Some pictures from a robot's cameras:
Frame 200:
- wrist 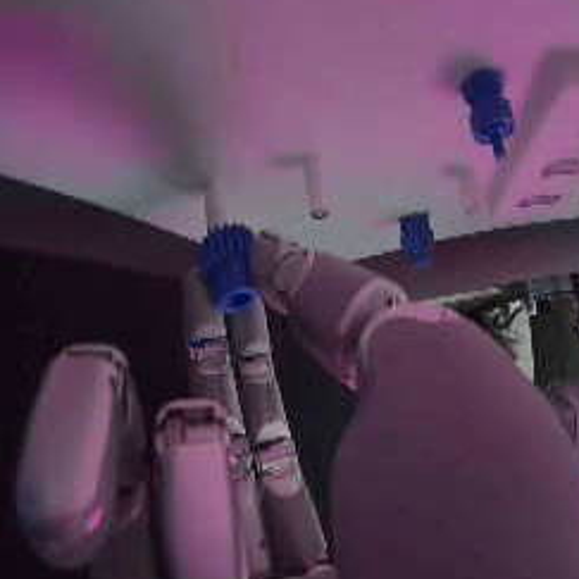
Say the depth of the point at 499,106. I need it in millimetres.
83 mm
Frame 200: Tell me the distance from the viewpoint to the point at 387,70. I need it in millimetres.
91 mm
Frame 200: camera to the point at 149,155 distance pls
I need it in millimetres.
114 mm
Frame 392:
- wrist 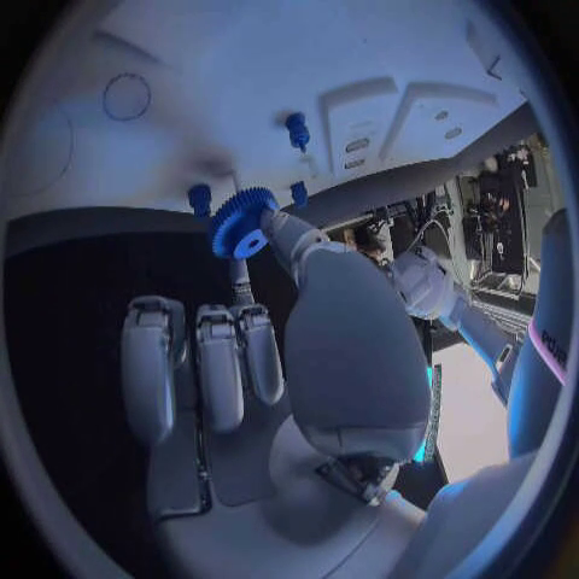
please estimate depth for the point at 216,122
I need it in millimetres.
79 mm
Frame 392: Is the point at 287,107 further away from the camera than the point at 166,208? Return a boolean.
false
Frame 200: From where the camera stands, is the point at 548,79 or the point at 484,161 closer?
the point at 548,79
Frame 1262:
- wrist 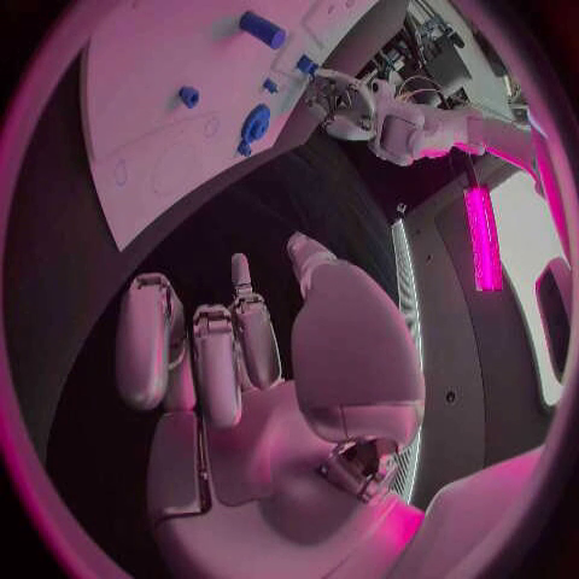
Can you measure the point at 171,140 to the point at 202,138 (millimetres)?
48 mm
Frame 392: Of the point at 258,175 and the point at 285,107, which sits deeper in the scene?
the point at 258,175
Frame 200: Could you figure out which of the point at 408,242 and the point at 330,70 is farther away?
the point at 408,242
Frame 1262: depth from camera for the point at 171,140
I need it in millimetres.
113 mm
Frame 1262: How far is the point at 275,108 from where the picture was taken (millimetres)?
220 mm
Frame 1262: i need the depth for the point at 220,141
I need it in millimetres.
182 mm
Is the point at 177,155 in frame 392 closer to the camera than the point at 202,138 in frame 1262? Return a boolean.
true
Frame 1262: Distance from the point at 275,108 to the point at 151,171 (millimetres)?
226 mm
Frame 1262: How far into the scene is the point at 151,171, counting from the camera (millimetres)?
114 mm
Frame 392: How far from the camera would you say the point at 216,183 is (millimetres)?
143 mm
